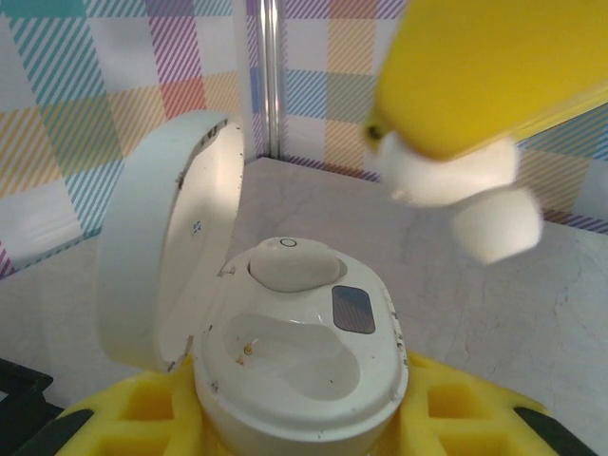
Which one's nearer, pixel [85, 264] or the charging case at [391, 372]?
=> the charging case at [391, 372]
For pixel [328, 15] and pixel [142, 95], whose distance to the camera is larger?
=> pixel [328, 15]
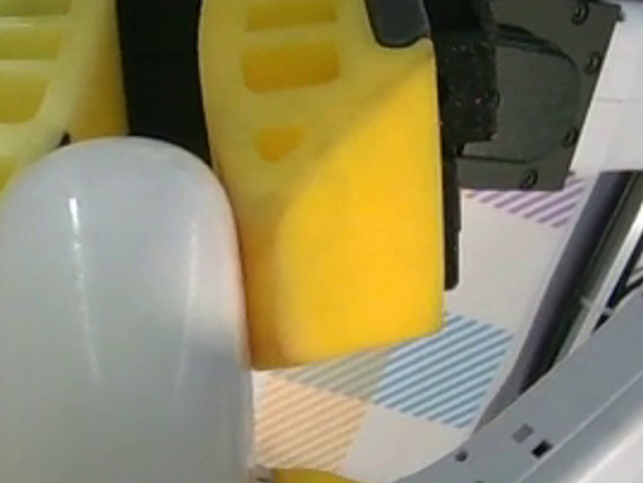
Which one's nearer, the white case at [106, 429] or pixel [10, 63]?
=> the white case at [106, 429]
For pixel [22, 455] and pixel [627, 130], whose distance to the camera is larger?
=> pixel [627, 130]
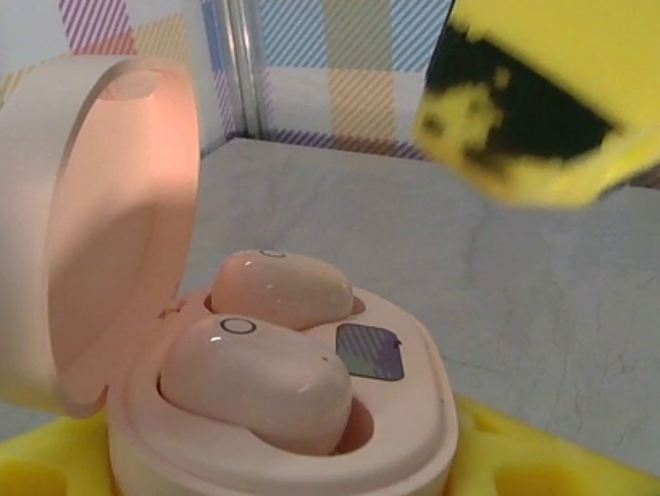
Which one's nearer, pixel [294, 391] or pixel [376, 78]?
=> pixel [294, 391]
For the charging case at [257, 472] and pixel [623, 244], whose distance to the camera is larger?
=> pixel [623, 244]
